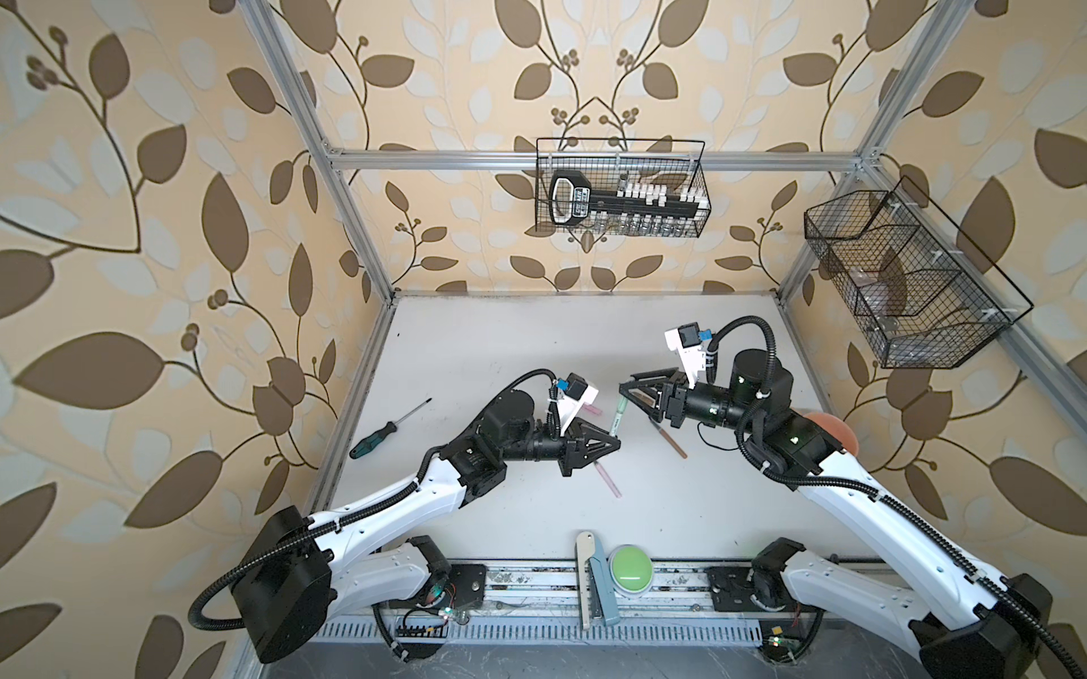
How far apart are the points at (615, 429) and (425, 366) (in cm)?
59.8
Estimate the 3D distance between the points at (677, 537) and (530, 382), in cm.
43.2
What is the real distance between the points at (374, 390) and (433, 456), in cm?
54.5
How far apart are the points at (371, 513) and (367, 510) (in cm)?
0.6
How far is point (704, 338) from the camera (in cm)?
59.9
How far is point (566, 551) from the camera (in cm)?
79.6
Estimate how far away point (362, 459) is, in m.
0.913
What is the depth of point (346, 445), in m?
0.954
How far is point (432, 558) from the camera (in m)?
0.660
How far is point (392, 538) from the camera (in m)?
0.495
